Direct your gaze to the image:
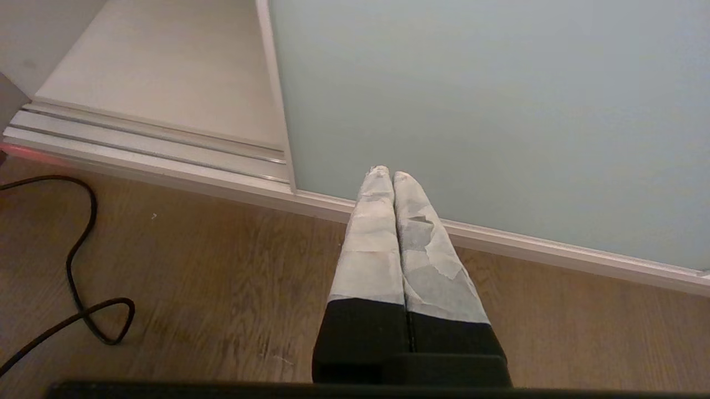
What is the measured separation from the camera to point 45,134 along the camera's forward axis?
26.76 inches

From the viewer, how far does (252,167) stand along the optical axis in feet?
2.237

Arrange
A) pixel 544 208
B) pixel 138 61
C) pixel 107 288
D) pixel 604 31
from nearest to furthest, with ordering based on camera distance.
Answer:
pixel 604 31
pixel 544 208
pixel 107 288
pixel 138 61

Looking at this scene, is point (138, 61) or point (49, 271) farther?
point (138, 61)

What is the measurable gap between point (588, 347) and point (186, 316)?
735 mm

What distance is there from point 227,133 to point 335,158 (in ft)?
0.928

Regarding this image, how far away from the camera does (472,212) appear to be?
60.2 centimetres

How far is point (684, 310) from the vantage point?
71.2 cm

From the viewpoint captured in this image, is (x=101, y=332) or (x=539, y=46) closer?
(x=539, y=46)

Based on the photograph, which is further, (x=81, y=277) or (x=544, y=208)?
(x=81, y=277)

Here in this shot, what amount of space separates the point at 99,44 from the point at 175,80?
0.656 ft

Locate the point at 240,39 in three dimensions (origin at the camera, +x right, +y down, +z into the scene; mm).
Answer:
(-262, -364, 801)

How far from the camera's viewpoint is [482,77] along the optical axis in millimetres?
354

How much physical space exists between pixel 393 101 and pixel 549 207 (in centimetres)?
31.3

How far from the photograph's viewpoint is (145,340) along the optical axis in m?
0.603

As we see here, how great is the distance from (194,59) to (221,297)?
0.506 metres

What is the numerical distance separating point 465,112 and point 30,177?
82.7 cm

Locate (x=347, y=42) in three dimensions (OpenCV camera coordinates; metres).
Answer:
(-0.009, -0.154, 0.347)

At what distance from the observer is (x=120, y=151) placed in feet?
2.216

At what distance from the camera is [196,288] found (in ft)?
2.116

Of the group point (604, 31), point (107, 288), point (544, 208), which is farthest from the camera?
point (107, 288)

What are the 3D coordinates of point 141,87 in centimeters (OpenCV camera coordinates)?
(-44.3, -23.4, 72.8)

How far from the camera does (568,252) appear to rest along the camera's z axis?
25.97 inches
